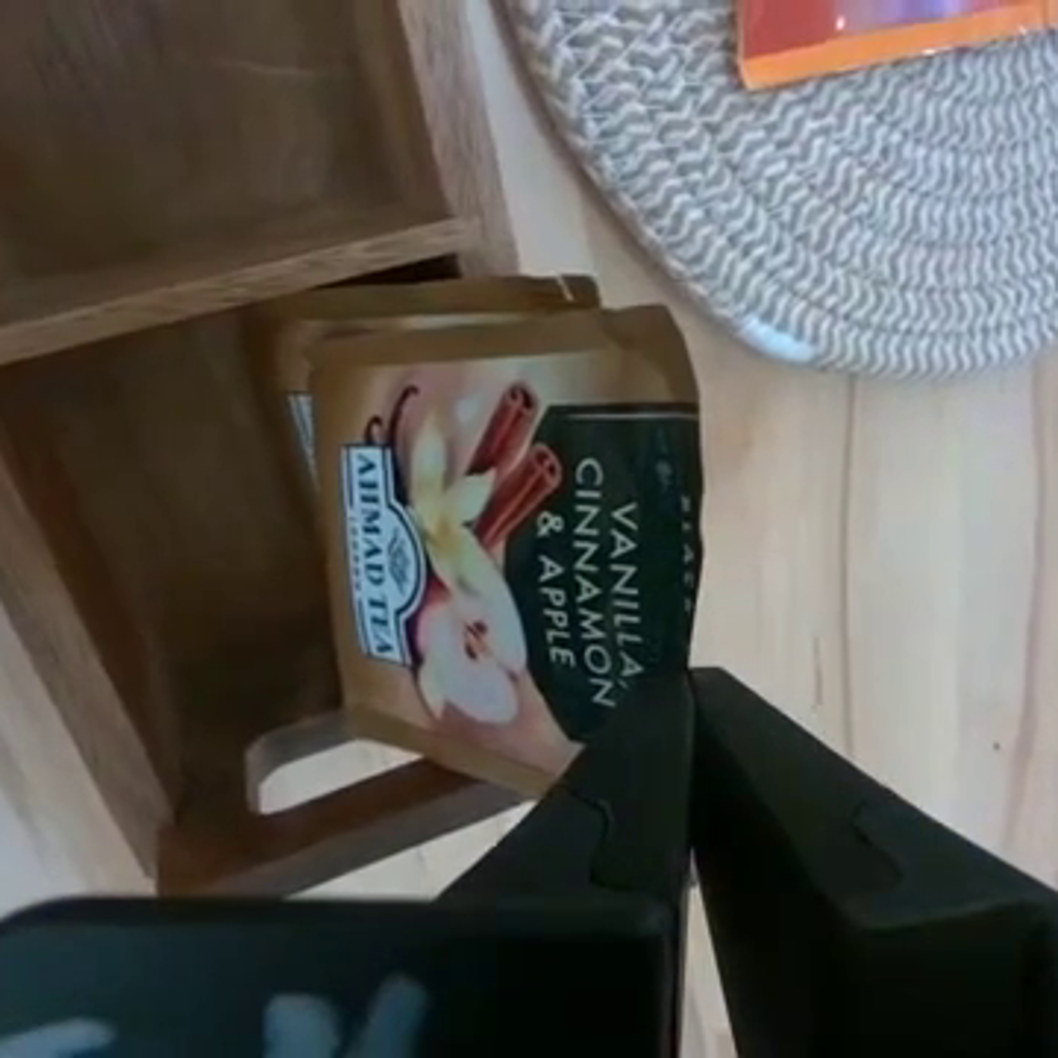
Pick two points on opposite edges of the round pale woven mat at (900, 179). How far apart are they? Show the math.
Actual span ≈ 6.2 cm
Endpoints: (900, 63), (900, 374)
Span in pixels = 374 - 63 = 311 px
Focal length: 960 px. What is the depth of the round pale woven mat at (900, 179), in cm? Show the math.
Depth = focal length × actual span / span in pixels = 960 × 6.2 / 311 = 19.1 cm
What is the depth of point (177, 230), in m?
0.16
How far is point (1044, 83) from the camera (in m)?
0.20
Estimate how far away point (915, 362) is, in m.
0.21
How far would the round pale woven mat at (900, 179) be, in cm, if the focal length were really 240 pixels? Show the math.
Depth = focal length × actual span / span in pixels = 240 × 6.2 / 311 = 4.8 cm
